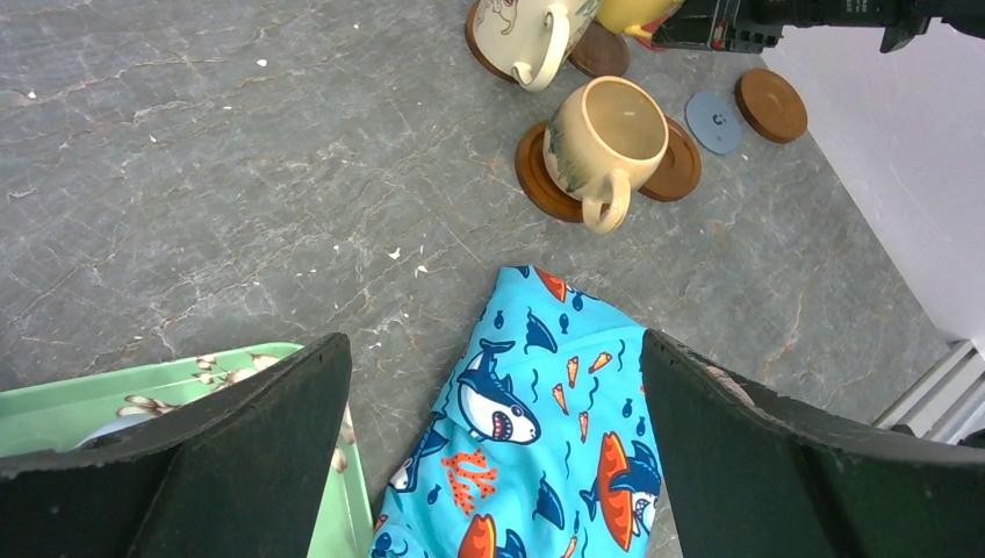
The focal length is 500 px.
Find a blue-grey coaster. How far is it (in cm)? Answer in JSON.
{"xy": [712, 121], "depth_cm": 60.5}
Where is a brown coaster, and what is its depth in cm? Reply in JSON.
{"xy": [770, 105], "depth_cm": 64.6}
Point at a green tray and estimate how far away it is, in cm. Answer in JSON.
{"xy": [52, 413], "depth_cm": 29.6}
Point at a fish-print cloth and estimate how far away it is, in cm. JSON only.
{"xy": [527, 477], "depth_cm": 34.4}
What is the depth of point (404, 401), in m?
0.37
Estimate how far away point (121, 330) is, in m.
0.33
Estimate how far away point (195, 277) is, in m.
0.35
